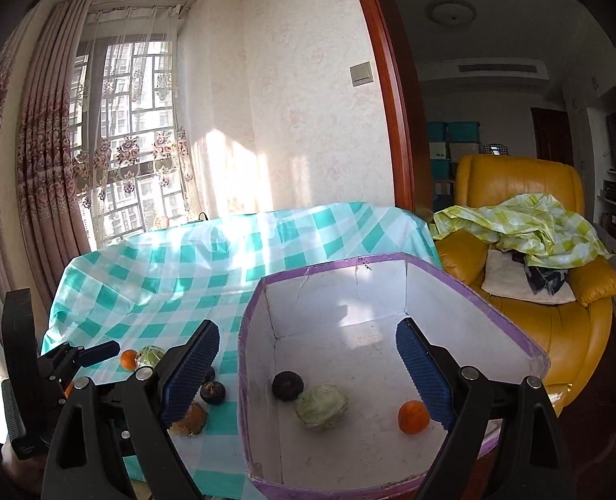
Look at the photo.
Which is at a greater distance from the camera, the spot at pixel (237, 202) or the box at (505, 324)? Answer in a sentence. Between the spot at pixel (237, 202) and the box at (505, 324), the more distant from the lens is the spot at pixel (237, 202).
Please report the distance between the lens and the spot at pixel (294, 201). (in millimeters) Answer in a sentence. The z-distance from the camera to the spot at pixel (294, 201) is 1201 millimeters.
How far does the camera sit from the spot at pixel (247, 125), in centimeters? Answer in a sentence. The estimated depth of the spot at pixel (247, 125) from the camera is 121.3 centimeters.
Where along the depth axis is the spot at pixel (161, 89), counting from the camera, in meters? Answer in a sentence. The camera sees the spot at pixel (161, 89) at a depth of 1.170 meters.
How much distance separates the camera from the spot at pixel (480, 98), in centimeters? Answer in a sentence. The range from the camera to the spot at pixel (480, 98) is 294.3 centimeters.
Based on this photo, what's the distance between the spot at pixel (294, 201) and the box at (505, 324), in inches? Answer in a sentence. The estimated distance from the box at (505, 324) to the spot at pixel (294, 201) is 43.2 inches.
